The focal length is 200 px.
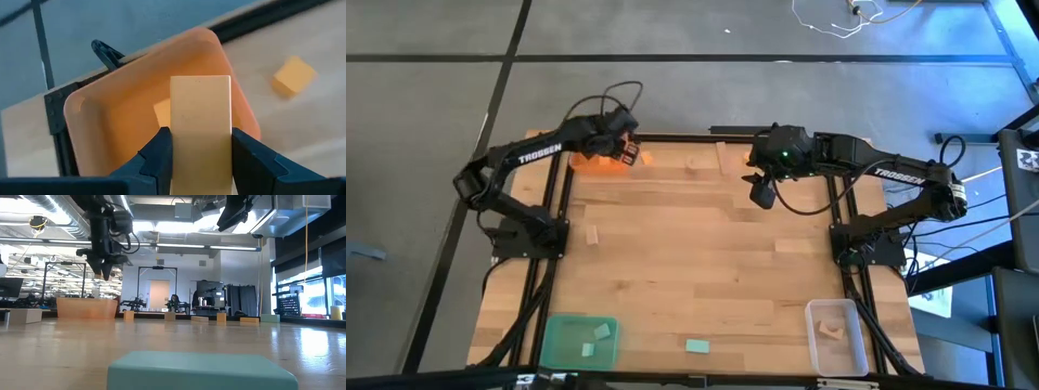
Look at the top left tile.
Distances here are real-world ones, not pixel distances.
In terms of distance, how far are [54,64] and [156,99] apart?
1.386 meters

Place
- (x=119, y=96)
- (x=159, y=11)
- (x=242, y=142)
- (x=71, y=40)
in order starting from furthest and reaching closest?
(x=71, y=40) → (x=159, y=11) → (x=119, y=96) → (x=242, y=142)

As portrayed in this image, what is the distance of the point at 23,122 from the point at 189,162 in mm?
341

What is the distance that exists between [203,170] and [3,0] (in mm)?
2223

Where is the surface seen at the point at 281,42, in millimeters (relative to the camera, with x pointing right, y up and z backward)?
(131, 67, -237)

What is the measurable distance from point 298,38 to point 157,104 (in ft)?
0.619

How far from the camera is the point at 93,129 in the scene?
0.259 metres

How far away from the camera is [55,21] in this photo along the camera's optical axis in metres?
1.468

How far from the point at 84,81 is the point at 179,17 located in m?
1.009

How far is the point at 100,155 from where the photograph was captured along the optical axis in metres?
0.253

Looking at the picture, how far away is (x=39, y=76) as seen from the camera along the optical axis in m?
1.407

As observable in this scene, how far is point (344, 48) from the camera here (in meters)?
0.215

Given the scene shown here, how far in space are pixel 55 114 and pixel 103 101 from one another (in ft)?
0.235

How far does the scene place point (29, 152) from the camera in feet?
1.027

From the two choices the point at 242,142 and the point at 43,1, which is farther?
the point at 43,1

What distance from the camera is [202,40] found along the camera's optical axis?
203mm

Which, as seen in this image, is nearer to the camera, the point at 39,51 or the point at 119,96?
the point at 119,96

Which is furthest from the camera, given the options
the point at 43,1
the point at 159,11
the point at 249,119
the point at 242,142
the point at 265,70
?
the point at 43,1

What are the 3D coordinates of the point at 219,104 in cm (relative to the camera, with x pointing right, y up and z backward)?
(2.3, -0.4, -9.7)

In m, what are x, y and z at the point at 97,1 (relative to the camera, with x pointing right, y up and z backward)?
(-0.508, 0.648, -1.397)

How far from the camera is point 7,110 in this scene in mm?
345

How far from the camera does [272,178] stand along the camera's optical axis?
0.058 m

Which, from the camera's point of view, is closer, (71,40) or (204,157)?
(204,157)
